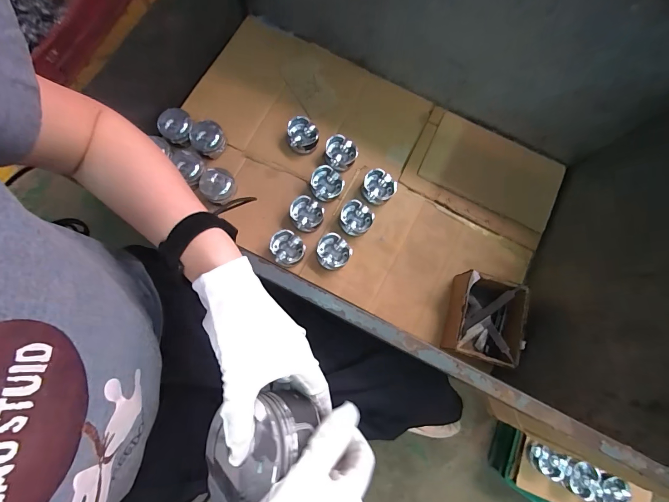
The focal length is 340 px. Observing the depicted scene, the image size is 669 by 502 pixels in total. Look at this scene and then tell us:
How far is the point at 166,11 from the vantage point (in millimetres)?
1123

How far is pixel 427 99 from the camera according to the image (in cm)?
97.1

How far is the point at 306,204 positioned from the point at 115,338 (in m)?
0.65

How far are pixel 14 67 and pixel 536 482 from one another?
1.18 metres

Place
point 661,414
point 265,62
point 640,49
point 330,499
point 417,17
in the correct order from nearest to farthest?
point 330,499, point 661,414, point 640,49, point 417,17, point 265,62

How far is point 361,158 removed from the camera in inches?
36.60

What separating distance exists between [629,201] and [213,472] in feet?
3.77

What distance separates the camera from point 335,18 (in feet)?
3.05

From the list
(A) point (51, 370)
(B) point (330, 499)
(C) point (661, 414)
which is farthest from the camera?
(C) point (661, 414)

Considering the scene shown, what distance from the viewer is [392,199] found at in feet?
2.95

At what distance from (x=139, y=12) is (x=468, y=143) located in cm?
123.5

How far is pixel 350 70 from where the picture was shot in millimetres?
994

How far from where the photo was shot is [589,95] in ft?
2.45

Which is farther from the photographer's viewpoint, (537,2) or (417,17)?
(417,17)

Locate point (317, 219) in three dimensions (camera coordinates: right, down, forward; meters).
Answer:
(-0.043, -0.083, 0.871)

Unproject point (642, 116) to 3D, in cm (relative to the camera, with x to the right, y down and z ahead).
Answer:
(67.2, -29.2, 73.1)

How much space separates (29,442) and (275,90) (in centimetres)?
93.7

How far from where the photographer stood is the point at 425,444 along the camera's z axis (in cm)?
99.5

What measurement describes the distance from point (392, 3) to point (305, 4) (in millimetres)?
268

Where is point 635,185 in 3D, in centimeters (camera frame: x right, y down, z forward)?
(78.5, -17.0, 87.4)

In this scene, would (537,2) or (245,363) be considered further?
(537,2)

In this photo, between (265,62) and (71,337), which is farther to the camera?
(265,62)

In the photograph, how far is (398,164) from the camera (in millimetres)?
933
